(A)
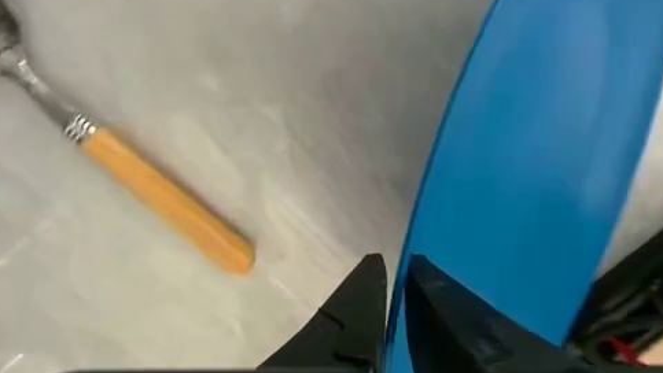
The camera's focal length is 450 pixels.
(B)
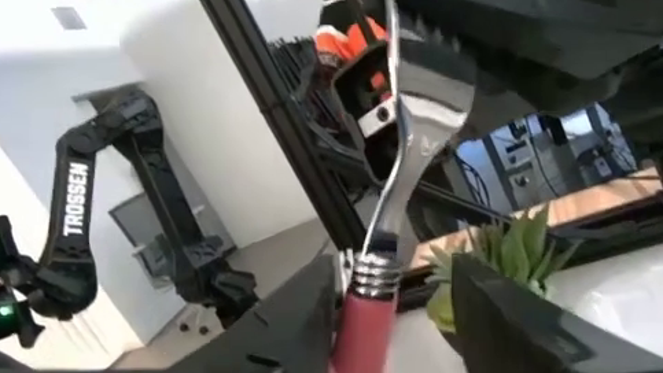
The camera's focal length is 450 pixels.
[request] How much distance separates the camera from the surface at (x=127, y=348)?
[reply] About 363.0cm
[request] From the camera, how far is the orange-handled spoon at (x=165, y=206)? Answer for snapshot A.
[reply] About 21.2cm
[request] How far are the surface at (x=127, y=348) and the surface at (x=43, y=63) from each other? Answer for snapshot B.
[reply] About 237.6cm
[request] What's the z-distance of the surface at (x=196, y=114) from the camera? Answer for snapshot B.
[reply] About 420.7cm
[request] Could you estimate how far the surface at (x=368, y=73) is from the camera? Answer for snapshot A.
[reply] About 21.5cm
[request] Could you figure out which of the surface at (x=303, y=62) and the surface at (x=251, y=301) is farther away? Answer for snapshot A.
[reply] The surface at (x=251, y=301)
